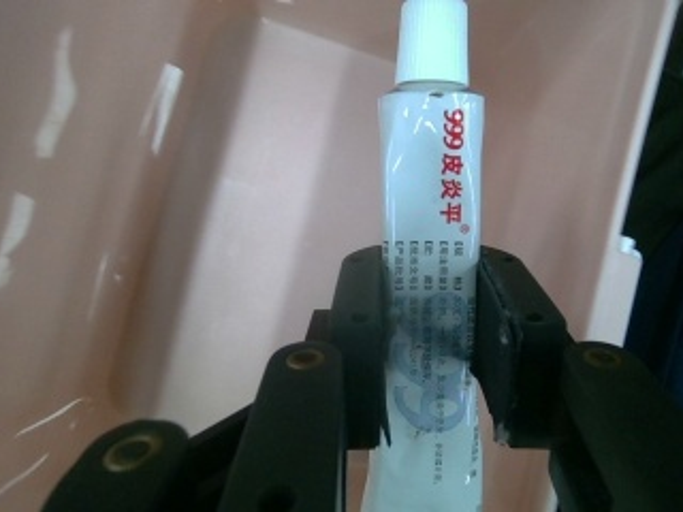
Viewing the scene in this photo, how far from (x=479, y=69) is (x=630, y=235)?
17.3 cm

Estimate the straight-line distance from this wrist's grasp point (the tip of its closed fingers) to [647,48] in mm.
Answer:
92

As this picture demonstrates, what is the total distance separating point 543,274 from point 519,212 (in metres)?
0.037

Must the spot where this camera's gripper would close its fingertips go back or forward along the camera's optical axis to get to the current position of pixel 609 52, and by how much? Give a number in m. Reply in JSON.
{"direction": "forward", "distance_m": 0.024}

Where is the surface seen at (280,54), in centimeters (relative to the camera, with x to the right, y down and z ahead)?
(-2.9, -9.9, 23.0)

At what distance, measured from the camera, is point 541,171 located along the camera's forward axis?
166 mm

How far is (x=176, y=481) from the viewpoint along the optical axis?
0.057 meters

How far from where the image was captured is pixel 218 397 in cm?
22.9

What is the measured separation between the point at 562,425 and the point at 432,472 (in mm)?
35

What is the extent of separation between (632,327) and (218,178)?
283 millimetres

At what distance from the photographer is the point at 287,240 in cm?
23.1

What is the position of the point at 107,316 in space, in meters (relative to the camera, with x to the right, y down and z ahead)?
(-0.105, 0.028, 0.220)

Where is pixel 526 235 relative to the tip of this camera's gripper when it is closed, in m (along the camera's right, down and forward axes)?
(0.048, -0.015, 0.053)

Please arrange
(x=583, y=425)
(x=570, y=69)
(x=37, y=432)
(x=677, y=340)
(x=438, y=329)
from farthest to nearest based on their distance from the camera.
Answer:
1. (x=677, y=340)
2. (x=37, y=432)
3. (x=570, y=69)
4. (x=438, y=329)
5. (x=583, y=425)

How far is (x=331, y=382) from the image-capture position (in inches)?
2.59

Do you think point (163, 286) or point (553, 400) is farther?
point (163, 286)

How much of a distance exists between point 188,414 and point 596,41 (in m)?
0.229

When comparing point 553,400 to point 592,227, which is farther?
point 592,227

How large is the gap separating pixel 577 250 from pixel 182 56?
0.632 feet

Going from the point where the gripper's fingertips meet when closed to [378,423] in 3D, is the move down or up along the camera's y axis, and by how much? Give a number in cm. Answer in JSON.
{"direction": "down", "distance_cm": 2.1}

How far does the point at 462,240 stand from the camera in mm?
91

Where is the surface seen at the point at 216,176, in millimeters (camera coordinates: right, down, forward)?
(-59, -38, 227)

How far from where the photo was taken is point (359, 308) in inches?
3.14

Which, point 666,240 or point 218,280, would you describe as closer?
point 218,280

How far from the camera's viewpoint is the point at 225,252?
8.98 inches

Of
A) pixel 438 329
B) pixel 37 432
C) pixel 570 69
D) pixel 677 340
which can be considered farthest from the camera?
pixel 677 340

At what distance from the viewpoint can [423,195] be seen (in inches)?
3.58
